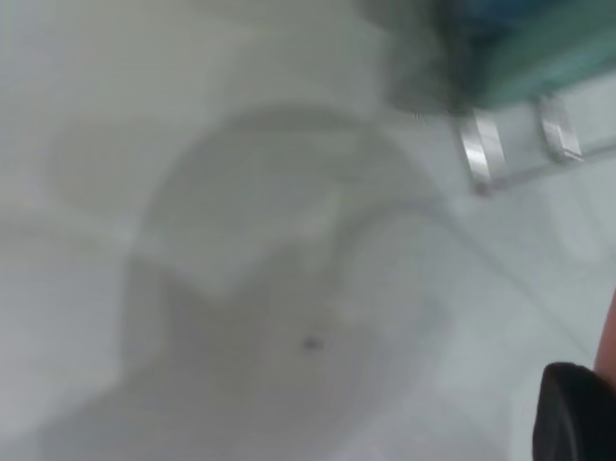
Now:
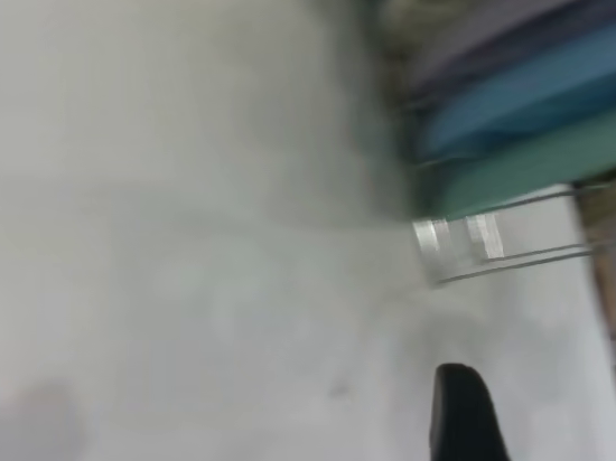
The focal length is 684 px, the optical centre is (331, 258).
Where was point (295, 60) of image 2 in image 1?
out of view
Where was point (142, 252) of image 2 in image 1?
out of view
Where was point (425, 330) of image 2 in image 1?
[471, 253]
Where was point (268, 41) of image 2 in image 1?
out of view
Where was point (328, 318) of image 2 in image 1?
[314, 251]
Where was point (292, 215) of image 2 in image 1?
[247, 117]
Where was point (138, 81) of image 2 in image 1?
out of view
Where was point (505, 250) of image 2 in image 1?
[591, 139]
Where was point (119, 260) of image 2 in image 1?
out of view
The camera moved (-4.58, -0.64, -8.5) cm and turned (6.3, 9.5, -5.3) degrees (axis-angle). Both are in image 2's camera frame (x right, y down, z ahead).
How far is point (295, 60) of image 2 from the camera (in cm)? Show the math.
In image 1: out of view, so can't triangulate
Depth by eye ≈ 33.6 cm
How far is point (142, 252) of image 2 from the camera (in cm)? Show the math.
In image 1: out of view, so can't triangulate
Depth by eye ≈ 23.5 cm
